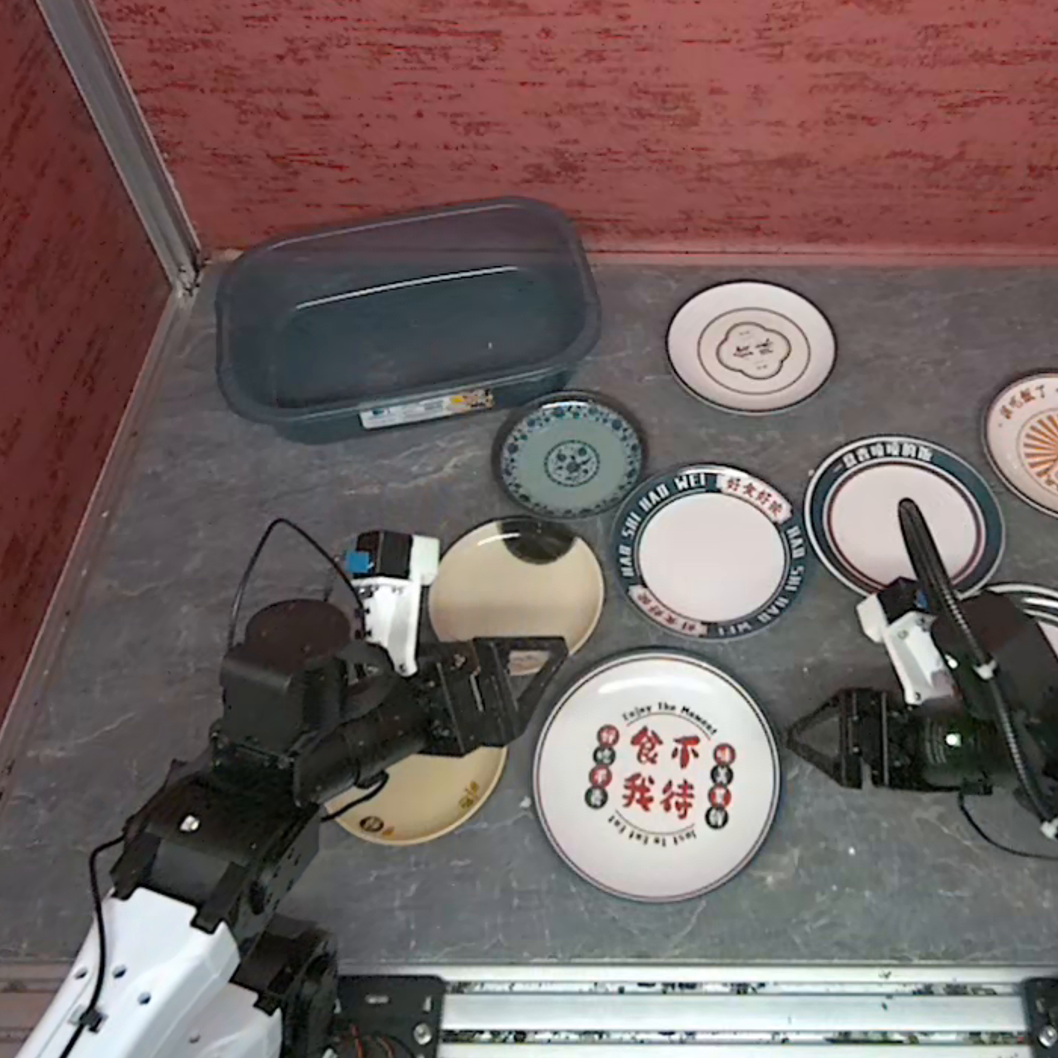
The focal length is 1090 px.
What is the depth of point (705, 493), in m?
1.039
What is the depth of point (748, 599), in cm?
96.5
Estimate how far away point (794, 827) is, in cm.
85.1
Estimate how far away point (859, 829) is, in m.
0.853
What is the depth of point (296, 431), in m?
1.077
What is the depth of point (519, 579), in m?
0.985
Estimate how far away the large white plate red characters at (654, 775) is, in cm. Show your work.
Edges: (567, 862), (741, 688)
Real size ≈ 19.0 cm
Size in the image = √((741 - 567)² + (862 - 688)²) = 246 px
Distance = focal length × real size / size in the image = 1090 × 19.0 / 246 = 84.2 cm
